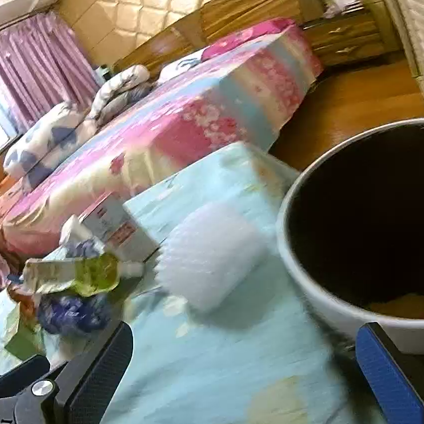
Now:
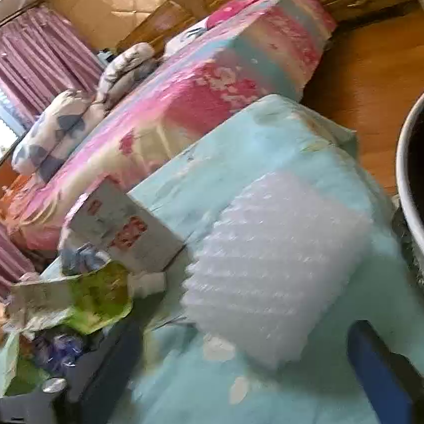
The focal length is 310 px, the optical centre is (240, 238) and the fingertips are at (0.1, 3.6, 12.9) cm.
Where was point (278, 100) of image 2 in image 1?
[241, 148]
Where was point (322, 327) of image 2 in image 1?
[234, 293]
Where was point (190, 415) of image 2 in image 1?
[151, 347]
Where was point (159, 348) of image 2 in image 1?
[134, 310]
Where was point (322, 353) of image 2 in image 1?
[231, 307]
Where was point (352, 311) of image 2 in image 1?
[251, 285]
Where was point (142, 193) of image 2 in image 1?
[132, 207]
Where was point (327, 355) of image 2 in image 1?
[234, 308]
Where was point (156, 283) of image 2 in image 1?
[137, 269]
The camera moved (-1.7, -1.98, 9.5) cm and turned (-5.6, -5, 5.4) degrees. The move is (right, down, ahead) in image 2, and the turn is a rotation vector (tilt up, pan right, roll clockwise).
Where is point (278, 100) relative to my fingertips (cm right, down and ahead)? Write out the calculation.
Same point in image 1: (241, 148)
Lens distortion: too large to triangulate
Depth ≈ 27.8 cm
Right of the camera ≈ 3.6 cm
Down from the camera ≈ -13.4 cm
Offset = (right, down, depth) - fingertips = (3.6, -13.4, 27.8) - (0.1, 3.6, 12.9) = (3.5, -17.0, 14.9) cm
If I closed now, would that point be between the fingertips? no
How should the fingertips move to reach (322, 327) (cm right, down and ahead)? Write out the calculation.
Same point in image 1: (234, 293)
Lens distortion: small
Corrected for the turn = (234, 293) rotated by (5.6, 5, -5.4) degrees = (265, 261)
Shift in y = 261 - 327 = -66 px
Pixels from centre = 261 - 238 = 23 px
Depth = (focal length × move down - pixels from centre × move ahead) / shift = (310 × (-1.98) - 23 × 9.5) / (-66) = (-613.8 - 218.5) / (-66) = -832.3 / (-66) = 12.6 cm
Right of the camera ≈ 3.5 cm
Down from the camera ≈ 3.8 cm
Offset = (right, down, depth) - fingertips = (3.5, 3.8, 12.6) - (0.1, 3.6, 12.9) = (3.4, 0.2, -0.3) cm
If I closed now, would that point be between the fingertips? maybe
